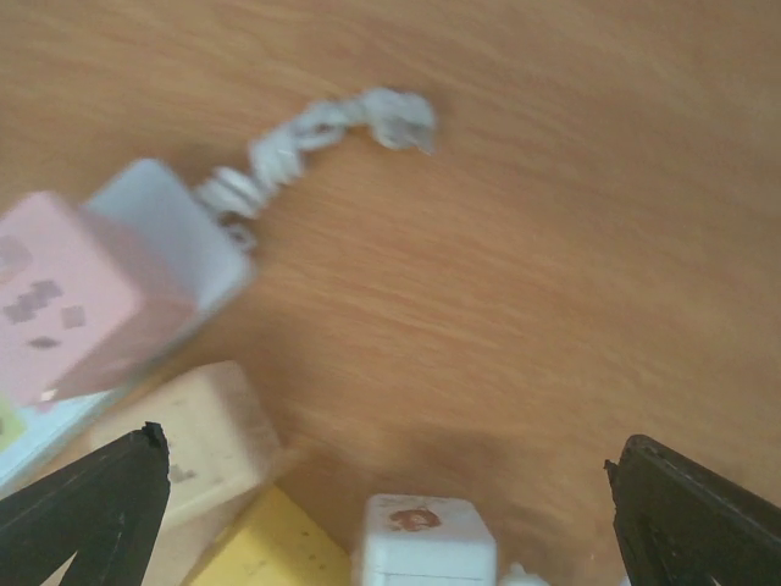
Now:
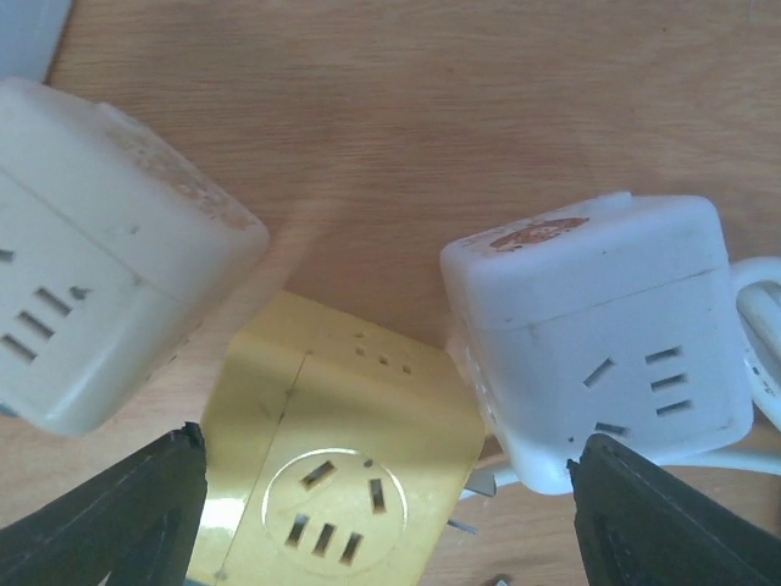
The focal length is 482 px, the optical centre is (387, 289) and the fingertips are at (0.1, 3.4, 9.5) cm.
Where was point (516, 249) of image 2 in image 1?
[397, 530]
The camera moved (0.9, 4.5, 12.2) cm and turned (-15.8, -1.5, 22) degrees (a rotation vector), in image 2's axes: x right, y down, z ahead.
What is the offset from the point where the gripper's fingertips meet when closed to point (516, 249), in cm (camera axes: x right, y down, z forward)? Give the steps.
Match in image 1: (397, 530)
Lens distortion: small
Corrected for the turn = (397, 530) rotated by (15.8, 1.5, -22) degrees = (466, 363)
Parallax in y = 363 − 249 = 114 px
Pixels from centre = 363 − 289 = 74 px
Depth = (focal length × move down − pixels from centre × move ahead) ÷ parallax = (482 × 4.5 − 74 × 12.2) ÷ 114 = (2169 − 902.8) ÷ 114 = 1266.2 ÷ 114 = 11.1 cm
Right of the camera = (x − centre x) × depth ÷ focal length = (516 − 387) × 11.1 ÷ 482 = 3.0 cm
Down from the camera = (y − centre y) × depth ÷ focal length = (249 − 289) × 11.1 ÷ 482 = -0.9 cm
Offset = (right, down, depth) − fingertips = (3.0, -0.9, 11.1) − (0.1, 3.4, 9.5) = (2.9, -4.3, 1.6) cm
Is that point where the fingertips would close? no
